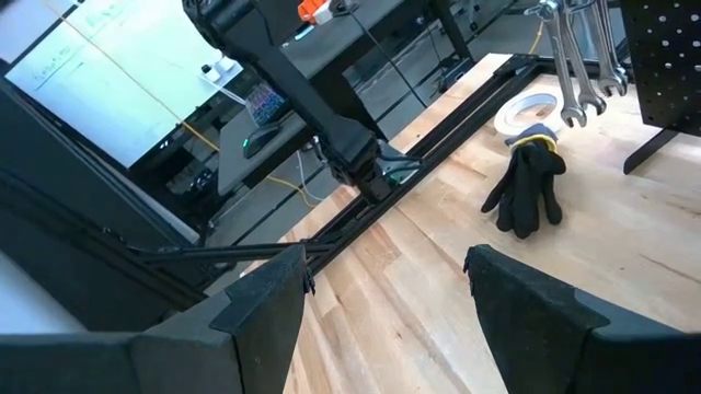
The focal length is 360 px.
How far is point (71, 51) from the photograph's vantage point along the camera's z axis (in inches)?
85.56

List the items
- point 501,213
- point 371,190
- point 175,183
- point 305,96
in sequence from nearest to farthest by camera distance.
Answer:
1. point 501,213
2. point 305,96
3. point 371,190
4. point 175,183

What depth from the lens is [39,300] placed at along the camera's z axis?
7.533ft

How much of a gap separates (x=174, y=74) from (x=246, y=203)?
4.120ft

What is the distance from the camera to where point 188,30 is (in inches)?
89.04

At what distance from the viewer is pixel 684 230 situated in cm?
34.4

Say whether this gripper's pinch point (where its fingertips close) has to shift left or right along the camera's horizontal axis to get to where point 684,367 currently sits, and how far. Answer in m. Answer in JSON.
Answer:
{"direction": "right", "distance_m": 0.029}

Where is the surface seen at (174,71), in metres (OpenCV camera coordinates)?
(-1.218, -0.835, 2.350)

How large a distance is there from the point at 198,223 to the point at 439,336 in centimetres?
317.4

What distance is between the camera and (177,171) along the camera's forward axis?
305.4cm

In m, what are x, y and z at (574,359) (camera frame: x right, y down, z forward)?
(0.038, 0.028, 0.061)

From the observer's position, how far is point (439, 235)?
52.8cm

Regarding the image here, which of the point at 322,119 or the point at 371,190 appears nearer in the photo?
the point at 322,119

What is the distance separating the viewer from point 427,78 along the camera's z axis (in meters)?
2.714

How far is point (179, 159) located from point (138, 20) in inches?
44.08

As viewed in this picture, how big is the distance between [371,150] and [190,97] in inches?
90.60

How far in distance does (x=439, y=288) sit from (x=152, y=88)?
255.4cm

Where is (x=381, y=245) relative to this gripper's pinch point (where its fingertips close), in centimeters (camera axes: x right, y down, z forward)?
(3.0, 6.3, 48.2)

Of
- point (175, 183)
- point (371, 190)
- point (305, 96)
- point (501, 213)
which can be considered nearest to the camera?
point (501, 213)

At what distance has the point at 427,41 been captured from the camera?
3.192 metres

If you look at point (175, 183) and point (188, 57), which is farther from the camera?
point (175, 183)

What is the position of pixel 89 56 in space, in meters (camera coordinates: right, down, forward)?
(-1.681, -0.880, 2.200)

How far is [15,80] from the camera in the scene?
218.2cm

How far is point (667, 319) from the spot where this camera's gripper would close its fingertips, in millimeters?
338

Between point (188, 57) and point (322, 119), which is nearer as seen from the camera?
point (322, 119)

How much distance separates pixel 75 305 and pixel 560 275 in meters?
3.066

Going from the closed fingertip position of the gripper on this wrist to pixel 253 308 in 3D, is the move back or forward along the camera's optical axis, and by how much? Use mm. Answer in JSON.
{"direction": "back", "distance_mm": 44}
